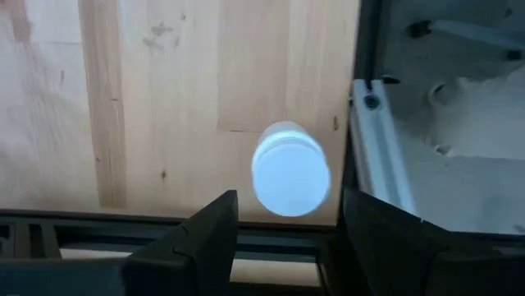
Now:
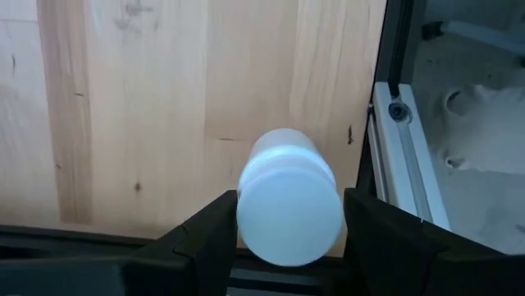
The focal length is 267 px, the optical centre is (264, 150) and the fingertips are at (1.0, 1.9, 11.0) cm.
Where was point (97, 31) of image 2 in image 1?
[128, 48]
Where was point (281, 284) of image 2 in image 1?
[282, 246]
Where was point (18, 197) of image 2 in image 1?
[65, 187]
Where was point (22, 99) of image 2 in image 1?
[68, 105]
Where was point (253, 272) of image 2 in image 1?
[256, 237]
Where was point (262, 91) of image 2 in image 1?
[263, 91]
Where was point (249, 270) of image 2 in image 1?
[253, 236]
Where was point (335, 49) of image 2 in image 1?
[319, 54]
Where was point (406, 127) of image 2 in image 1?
[377, 115]
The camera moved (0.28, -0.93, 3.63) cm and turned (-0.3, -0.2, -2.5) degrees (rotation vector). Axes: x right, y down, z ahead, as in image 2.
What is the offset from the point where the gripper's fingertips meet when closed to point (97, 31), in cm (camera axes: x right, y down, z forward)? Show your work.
Match in image 1: (128, 48)
Lens distortion: small
Without the rotation = (128, 48) rotated by (0.3, 0.2, 2.5) degrees = (133, 41)
Disparity in x = 133 - 97 = 36 px
Pixels from centre = 133 - 264 = -131 px
Depth = (focal length * move right - pixels from centre * move ahead) / disparity = (267 * 0.28 - (-131) * 3.63) / 36 = (74.76 - (-475.53)) / 36 = 550.29 / 36 = 15.3 cm
Right of the camera ≈ -9.8 cm
Down from the camera ≈ -6.9 cm
From the fingertips = (right, down, depth) - fingertips = (-9.8, -6.9, 15.3) - (1.0, 1.9, 11.0) = (-10.8, -8.8, 4.3) cm
Between the fingers? no
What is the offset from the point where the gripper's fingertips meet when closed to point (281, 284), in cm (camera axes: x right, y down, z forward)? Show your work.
Match in image 1: (282, 246)
Lens distortion: small
Without the rotation = (282, 246) rotated by (0.3, 0.2, 2.5) degrees = (279, 245)
Disparity in y = 245 - 284 = -39 px
Pixels from centre = 245 - 150 = 95 px
Depth = (focal length * move down - pixels from centre * move ahead) / disparity = (267 * (-0.93) - 95 * 3.63) / (-39) = (-248.31 - 344.85) / (-39) = -593.16 / (-39) = 15.2 cm
Right of the camera = (x - centre x) * depth / focal length = (281 - 264) * 15.2 / 267 = 1.0 cm
Down from the camera = (y - centre y) * depth / focal length = (284 - 150) * 15.2 / 267 = 7.6 cm
From the fingertips = (right, down, depth) - fingertips = (1.0, 7.6, 15.2) - (1.0, 1.9, 11.0) = (0.0, 5.7, 4.2) cm
Between the fingers? no
